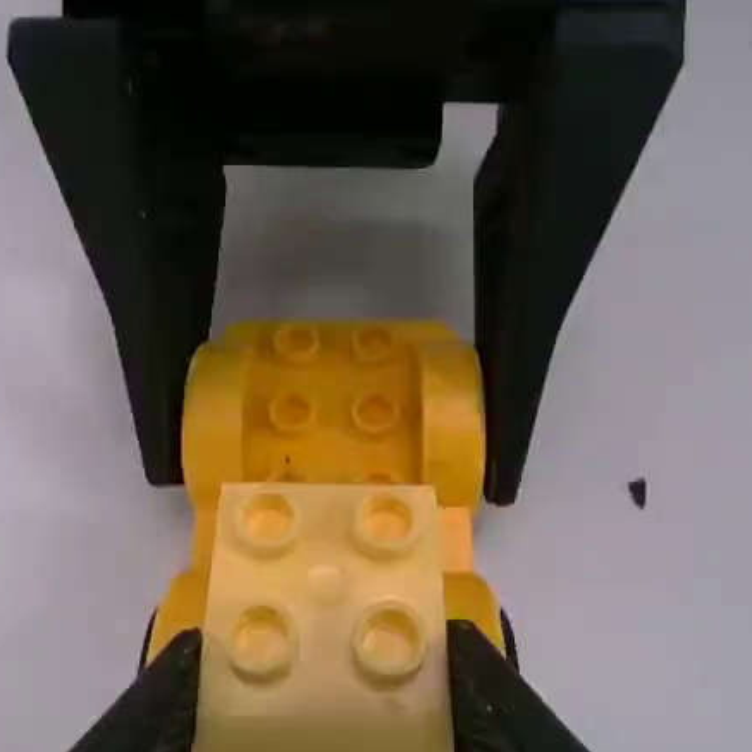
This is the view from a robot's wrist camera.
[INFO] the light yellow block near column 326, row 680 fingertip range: 1.0 centimeters
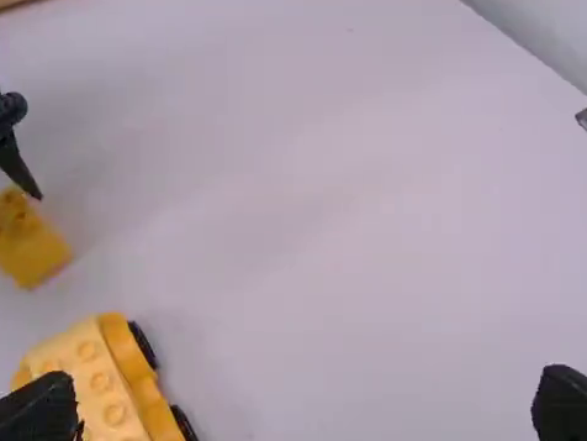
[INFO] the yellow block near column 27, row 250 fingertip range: 22.5 centimeters
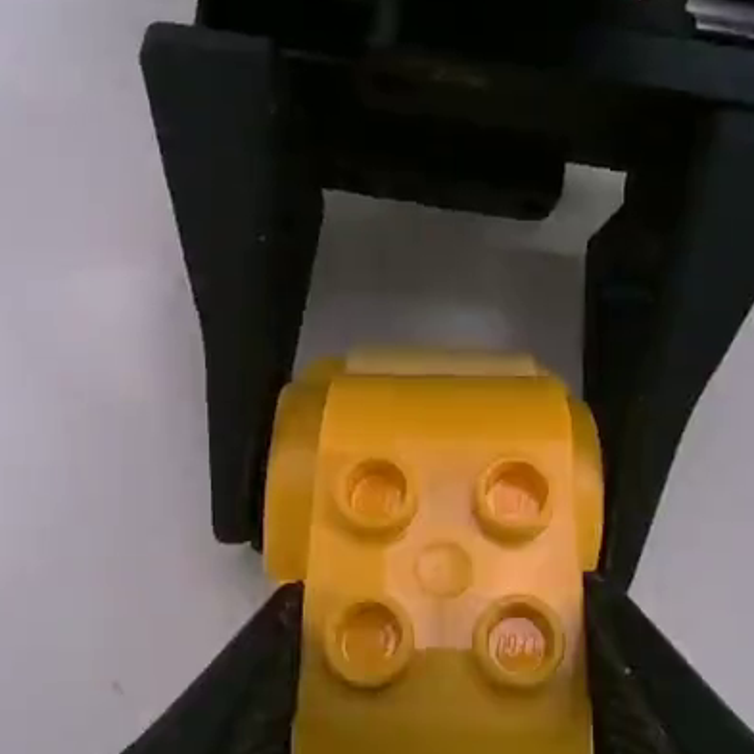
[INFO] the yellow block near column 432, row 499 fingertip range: 1.9 centimeters
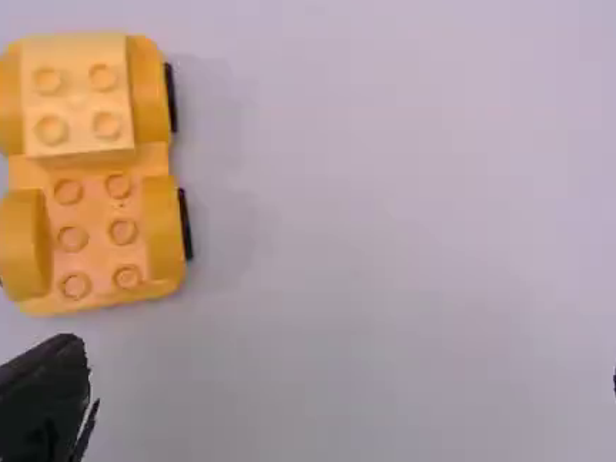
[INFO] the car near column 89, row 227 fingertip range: 13.0 centimeters
